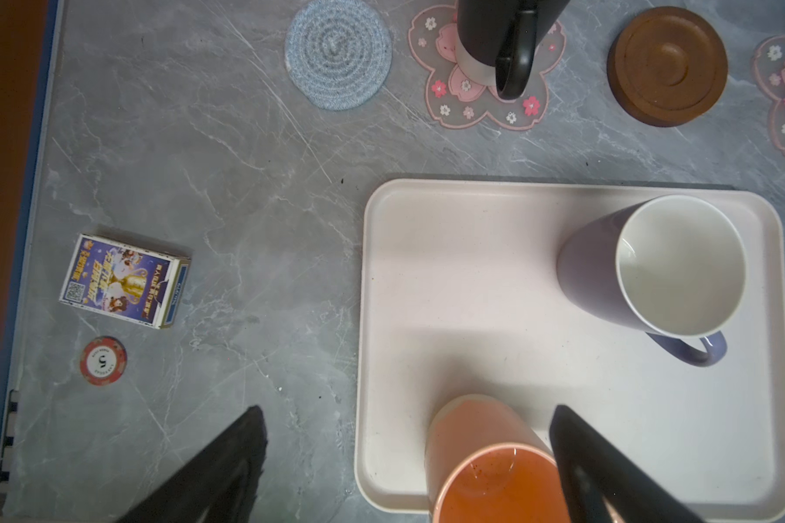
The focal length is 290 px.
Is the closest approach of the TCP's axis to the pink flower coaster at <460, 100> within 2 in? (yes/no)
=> no
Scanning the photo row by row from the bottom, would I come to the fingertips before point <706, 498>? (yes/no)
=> No.
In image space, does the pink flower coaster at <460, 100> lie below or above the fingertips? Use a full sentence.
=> In the photo, the pink flower coaster at <460, 100> is above the fingertips.
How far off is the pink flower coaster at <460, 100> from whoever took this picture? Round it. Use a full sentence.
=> Along the camera's viewing axis, the pink flower coaster at <460, 100> is 11 in out.
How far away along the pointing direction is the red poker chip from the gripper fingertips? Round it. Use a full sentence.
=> Only counting the approach direction, the red poker chip is forward of the fingertip plane by 5 in.
